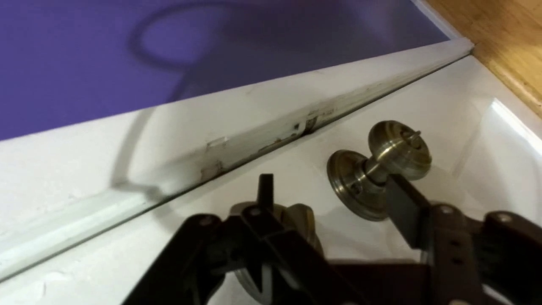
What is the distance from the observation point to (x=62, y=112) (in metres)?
0.172

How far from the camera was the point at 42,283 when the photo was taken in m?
0.124

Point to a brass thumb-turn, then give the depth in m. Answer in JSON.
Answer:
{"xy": [302, 215], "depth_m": 0.178}

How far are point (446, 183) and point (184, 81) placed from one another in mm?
297

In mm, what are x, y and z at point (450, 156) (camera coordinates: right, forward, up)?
(234, 411, -4)

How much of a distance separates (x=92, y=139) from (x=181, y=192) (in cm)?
5.7

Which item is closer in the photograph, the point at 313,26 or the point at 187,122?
the point at 187,122

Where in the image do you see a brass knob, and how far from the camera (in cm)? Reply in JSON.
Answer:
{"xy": [400, 152], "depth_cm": 22.0}

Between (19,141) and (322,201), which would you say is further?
(322,201)

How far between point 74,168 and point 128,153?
2.5 cm

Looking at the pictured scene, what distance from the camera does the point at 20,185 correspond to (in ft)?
0.405

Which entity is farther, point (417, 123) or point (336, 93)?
point (417, 123)

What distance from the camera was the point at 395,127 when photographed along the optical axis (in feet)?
0.760

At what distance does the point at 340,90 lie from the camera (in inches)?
12.31

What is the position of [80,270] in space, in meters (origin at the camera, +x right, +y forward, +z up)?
(-0.082, 0.133, -0.050)

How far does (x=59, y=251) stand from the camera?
0.136 m

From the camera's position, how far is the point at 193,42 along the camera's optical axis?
270 millimetres

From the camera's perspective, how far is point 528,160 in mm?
613

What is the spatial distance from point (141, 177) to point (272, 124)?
0.106 meters
